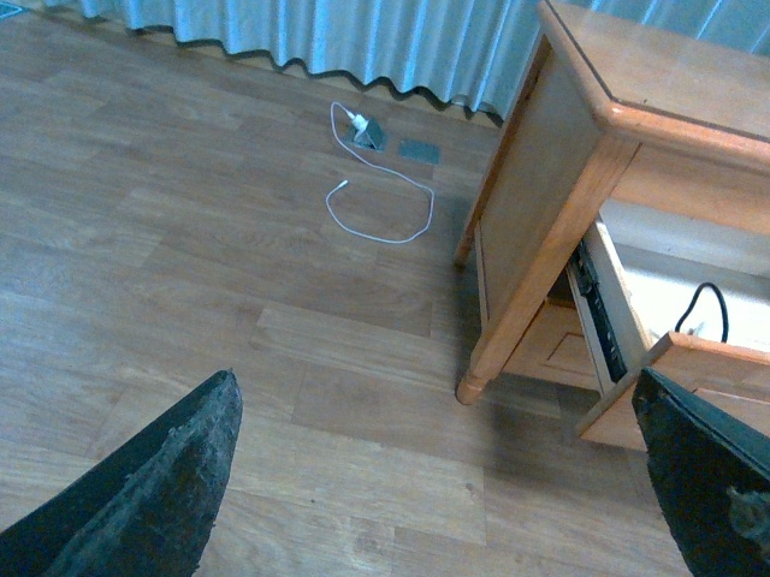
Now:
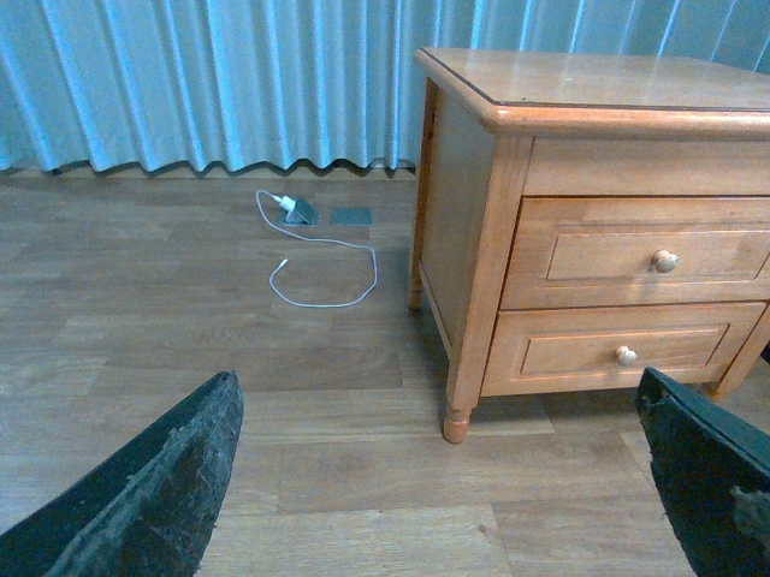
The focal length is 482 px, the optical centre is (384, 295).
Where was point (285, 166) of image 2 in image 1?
[365, 81]
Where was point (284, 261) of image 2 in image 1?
[344, 182]
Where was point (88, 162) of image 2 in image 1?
[172, 29]
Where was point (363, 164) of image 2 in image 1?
[445, 98]
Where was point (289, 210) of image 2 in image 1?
[359, 130]
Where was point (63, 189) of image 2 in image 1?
[144, 52]
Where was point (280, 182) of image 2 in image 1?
[356, 96]
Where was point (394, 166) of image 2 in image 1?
[474, 108]
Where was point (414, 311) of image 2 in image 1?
[458, 267]
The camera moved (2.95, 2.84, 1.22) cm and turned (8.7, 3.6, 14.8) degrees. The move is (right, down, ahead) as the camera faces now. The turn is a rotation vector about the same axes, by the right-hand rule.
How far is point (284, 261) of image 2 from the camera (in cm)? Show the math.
Same point in image 1: (344, 182)
Lens distortion: small
Without the rotation = (344, 182) rotated by (-8.7, -3.6, -14.8) degrees = (297, 273)
Disparity in x = 297 - 284 = 13 px
Pixels from centre = 297 - 384 = -87 px
Depth = (focal length · move right - pixels from centre · move ahead) / disparity = (482 · 2.95 - (-87) · 1.22) / 13 = (1421.9 - (-106.14)) / 13 = 1528.04 / 13 = 117.5 cm
